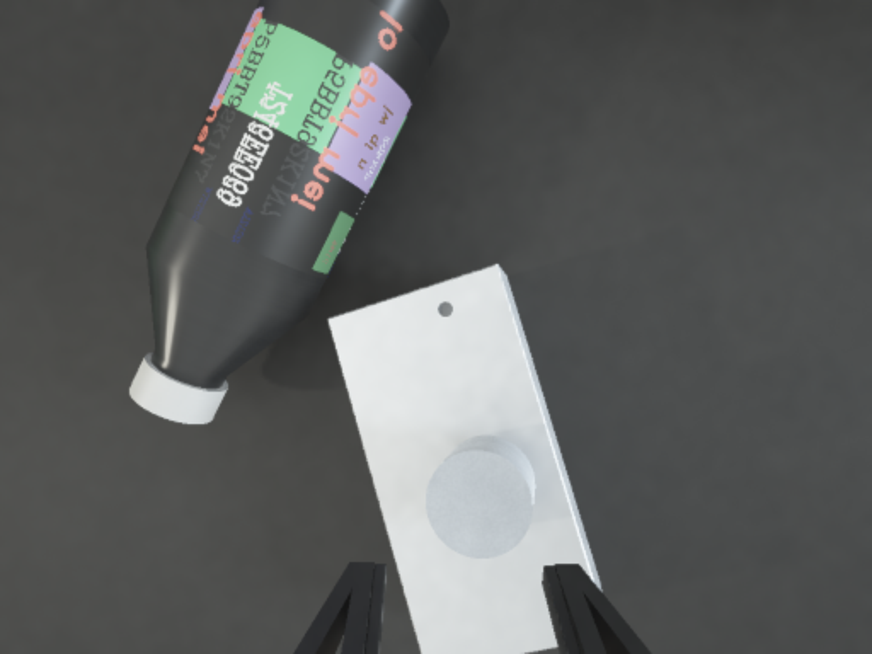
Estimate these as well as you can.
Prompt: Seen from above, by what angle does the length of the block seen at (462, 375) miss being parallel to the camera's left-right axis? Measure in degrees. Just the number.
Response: 73

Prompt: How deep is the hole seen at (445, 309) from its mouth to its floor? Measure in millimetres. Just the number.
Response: 6

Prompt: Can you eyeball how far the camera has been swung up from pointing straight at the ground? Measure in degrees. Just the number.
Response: 11

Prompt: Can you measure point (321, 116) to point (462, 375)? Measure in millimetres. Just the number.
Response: 90

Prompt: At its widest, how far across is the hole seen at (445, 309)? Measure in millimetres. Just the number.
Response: 5

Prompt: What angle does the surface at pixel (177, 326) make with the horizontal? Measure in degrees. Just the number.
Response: 27

